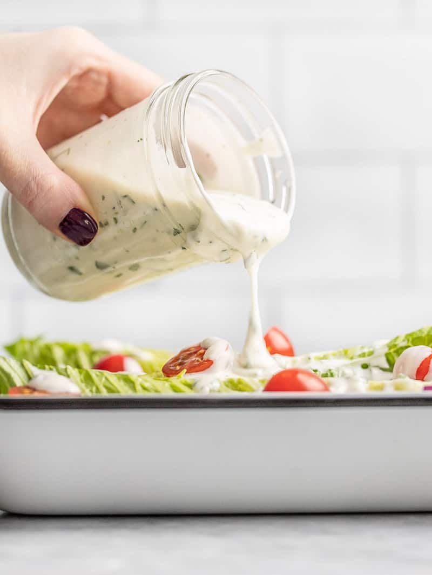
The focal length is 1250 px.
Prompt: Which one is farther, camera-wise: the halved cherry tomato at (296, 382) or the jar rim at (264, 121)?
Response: the jar rim

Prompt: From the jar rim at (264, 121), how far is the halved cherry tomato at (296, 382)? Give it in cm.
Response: about 18 cm

